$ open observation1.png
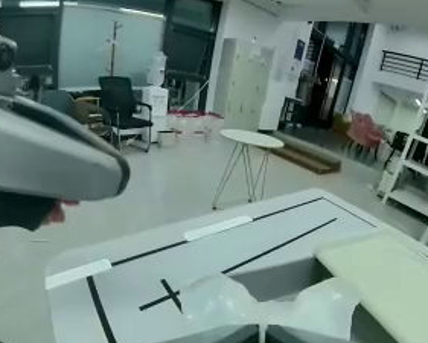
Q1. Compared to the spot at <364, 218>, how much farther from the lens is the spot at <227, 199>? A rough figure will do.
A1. Approx. 6 feet.

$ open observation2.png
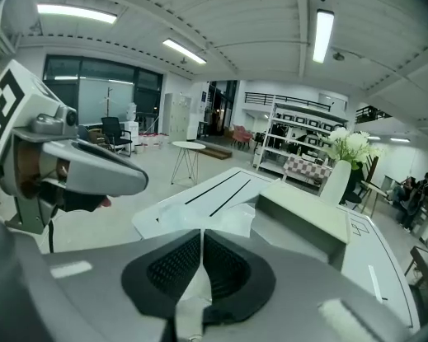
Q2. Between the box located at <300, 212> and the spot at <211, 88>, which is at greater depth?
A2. The spot at <211, 88>.

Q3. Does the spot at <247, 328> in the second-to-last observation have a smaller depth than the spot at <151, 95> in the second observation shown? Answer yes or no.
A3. Yes.

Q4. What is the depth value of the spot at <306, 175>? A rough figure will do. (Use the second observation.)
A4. Approx. 5 feet.

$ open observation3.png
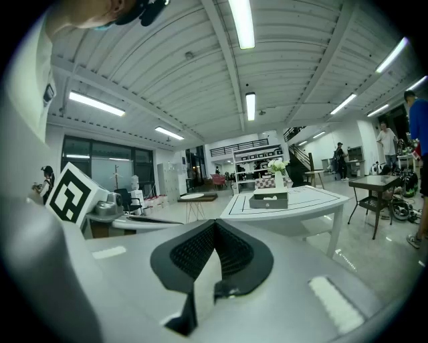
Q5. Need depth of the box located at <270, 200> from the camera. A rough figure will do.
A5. Approx. 2 feet.

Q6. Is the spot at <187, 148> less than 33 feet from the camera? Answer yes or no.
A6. Yes.

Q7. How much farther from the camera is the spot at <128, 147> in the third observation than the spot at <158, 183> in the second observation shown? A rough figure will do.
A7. 5 feet.

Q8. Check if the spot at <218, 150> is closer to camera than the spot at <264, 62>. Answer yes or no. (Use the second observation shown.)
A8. No.

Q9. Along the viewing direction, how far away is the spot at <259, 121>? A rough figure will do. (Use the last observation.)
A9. Approx. 11 feet.

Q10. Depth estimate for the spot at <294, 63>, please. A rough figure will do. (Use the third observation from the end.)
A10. Approx. 15 feet.

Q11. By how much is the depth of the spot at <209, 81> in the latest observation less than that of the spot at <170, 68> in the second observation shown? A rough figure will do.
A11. 5 feet.

